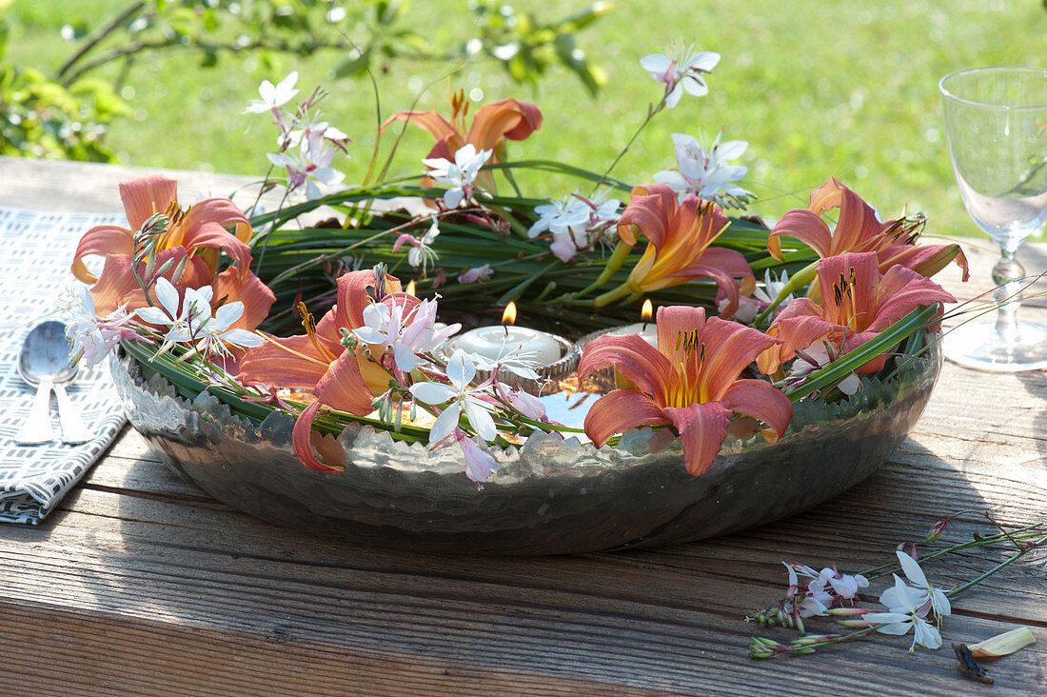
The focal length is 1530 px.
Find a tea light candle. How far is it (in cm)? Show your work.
Pixel: (510, 343)
Edges: (454, 339), (562, 348)
Apparent size = √((562 - 454)² + (348 - 339)²) = 108 px
Actual size ≈ 5.6 cm
Distance from the camera = focal length · actual size / apparent size = 1530 · 5.6 / 108 = 79.3 cm
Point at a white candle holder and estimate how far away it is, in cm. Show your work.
Pixel: (510, 342)
Edges: (447, 340), (577, 365)
Apparent size = √((577 - 447)² + (365 - 340)²) = 132 px
Actual size ≈ 6.9 cm
Distance from the camera = focal length · actual size / apparent size = 1530 · 6.9 / 132 = 80.0 cm
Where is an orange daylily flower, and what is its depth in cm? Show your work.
Pixel: (684, 383)
Edges: (578, 372), (792, 404)
Apparent size = √((792 - 578)² + (404 - 372)²) = 216 px
Actual size ≈ 9.3 cm
Distance from the camera = focal length · actual size / apparent size = 1530 · 9.3 / 216 = 65.9 cm
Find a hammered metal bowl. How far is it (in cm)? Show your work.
Pixel: (526, 474)
Edges: (181, 474), (903, 436)
Apparent size = √((903 - 181)² + (474 - 436)²) = 723 px
Actual size ≈ 32.8 cm
Distance from the camera = focal length · actual size / apparent size = 1530 · 32.8 / 723 = 69.4 cm
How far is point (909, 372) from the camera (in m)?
0.72
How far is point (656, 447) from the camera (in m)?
0.67
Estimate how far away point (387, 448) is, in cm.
66.8
